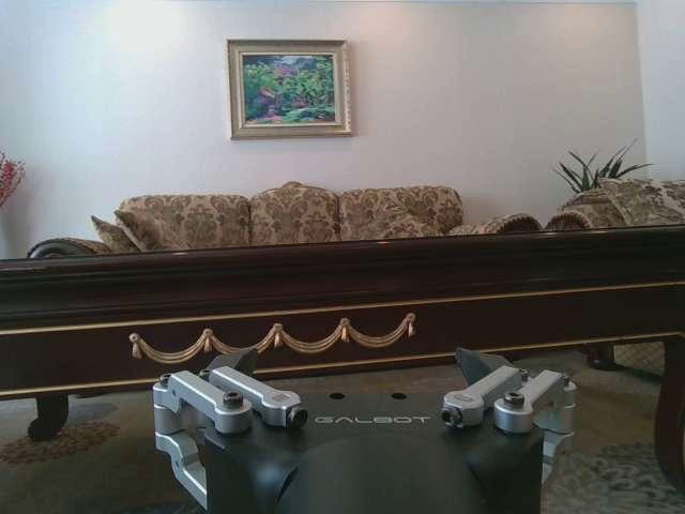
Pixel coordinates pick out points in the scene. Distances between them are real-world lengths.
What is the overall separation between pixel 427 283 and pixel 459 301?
6.0 cm

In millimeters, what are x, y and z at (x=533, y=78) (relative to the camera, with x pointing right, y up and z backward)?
(1319, 1215, -2794)

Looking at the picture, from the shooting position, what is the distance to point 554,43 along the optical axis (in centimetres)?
282.2

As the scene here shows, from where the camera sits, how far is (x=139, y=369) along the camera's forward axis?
598 mm

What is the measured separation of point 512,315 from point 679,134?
2.874 m

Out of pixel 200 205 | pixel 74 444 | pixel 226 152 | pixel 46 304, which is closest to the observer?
pixel 46 304

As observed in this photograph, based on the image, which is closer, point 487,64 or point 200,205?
point 200,205

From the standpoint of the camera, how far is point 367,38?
2689mm

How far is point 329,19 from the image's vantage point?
2668mm

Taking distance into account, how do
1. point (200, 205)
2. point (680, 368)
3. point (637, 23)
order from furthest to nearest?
point (637, 23), point (200, 205), point (680, 368)

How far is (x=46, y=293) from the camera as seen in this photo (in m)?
0.582

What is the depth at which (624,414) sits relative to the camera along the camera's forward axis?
1.122 metres

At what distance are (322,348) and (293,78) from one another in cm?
236.8

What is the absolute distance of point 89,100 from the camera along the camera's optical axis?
2.487 m

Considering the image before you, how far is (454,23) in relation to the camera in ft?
9.036

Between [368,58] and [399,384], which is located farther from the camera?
[368,58]

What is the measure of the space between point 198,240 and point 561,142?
7.919 ft

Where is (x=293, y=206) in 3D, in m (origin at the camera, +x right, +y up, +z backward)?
(-0.244, 0.293, -2.323)

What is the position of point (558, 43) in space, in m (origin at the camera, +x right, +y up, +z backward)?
(1.504, 1.472, -2.825)

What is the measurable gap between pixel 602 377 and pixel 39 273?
5.365ft

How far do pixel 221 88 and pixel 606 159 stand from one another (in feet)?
8.499

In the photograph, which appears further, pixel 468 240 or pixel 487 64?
pixel 487 64

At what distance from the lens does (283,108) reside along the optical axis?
2.604 m
